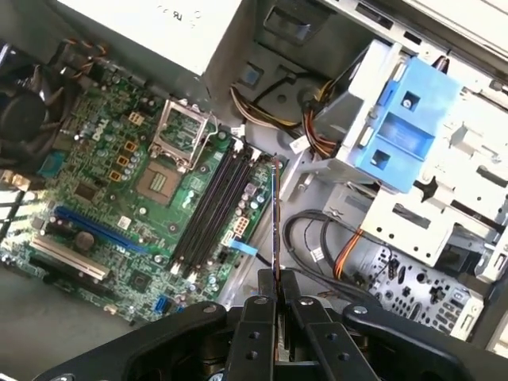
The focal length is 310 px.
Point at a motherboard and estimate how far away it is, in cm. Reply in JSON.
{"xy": [140, 209], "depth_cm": 35.2}
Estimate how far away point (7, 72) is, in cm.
21.6
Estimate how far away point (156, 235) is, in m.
0.36
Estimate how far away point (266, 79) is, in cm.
36.3
